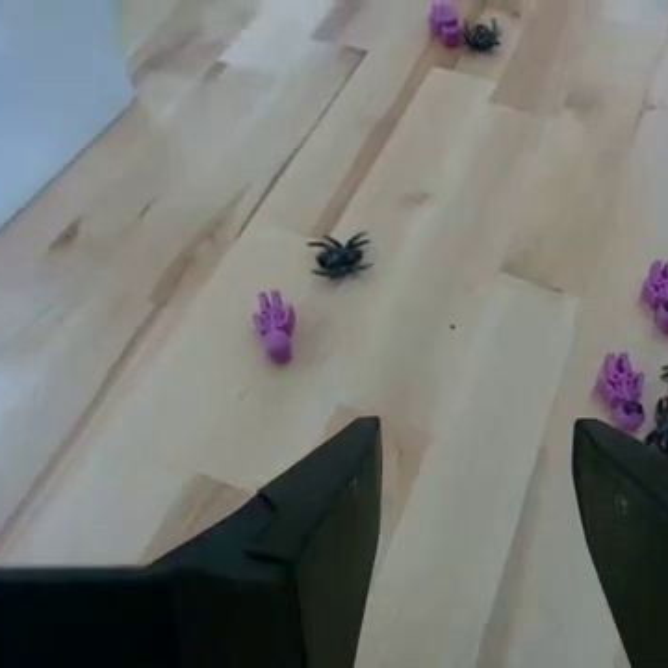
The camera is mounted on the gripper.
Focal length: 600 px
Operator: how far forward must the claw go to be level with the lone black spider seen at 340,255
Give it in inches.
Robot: 8 in or so.
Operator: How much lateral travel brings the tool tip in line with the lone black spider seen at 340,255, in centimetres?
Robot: About 5 cm to the left, I think.
